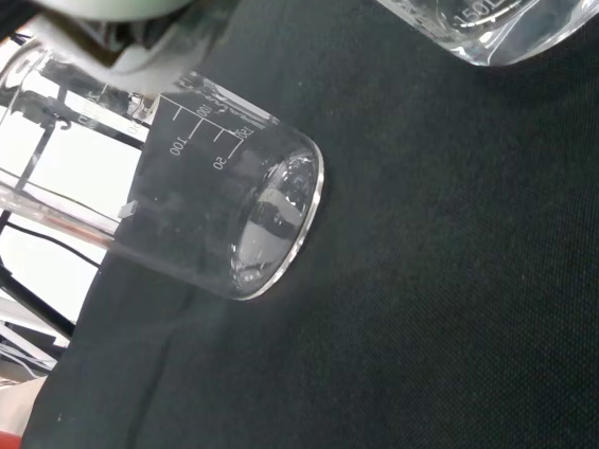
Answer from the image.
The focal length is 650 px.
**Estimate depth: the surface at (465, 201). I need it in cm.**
14.5 centimeters, roughly.

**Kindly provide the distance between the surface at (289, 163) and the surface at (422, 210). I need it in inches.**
Best guess: 2.6 inches.

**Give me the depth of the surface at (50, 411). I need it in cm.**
The surface at (50, 411) sits about 40.8 centimeters away.

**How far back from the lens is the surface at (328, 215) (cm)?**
Approximately 20.0 centimeters.

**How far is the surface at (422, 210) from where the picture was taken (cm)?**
That's 15.8 centimeters.

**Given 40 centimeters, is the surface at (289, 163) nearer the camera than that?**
yes

